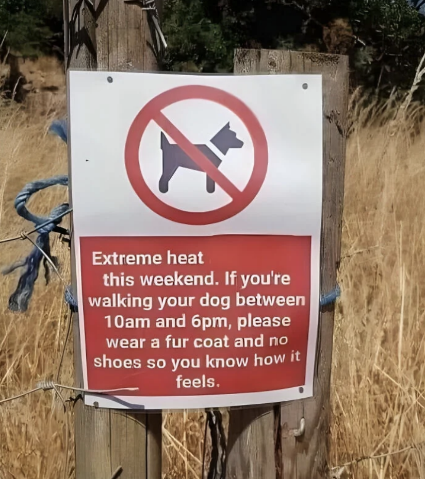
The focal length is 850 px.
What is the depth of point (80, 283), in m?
0.74
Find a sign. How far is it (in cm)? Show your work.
Location: (197, 235)
Endpoints: (194, 75), (202, 408)
Span in the image = √((202 - 194)² + (408 - 75)²) = 333 px
Actual span ≈ 29.0 cm
Depth = focal length × actual span / span in the image = 850 × 29.0 / 333 = 74.0 cm
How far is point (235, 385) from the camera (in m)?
0.76
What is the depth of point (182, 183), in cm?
73.1
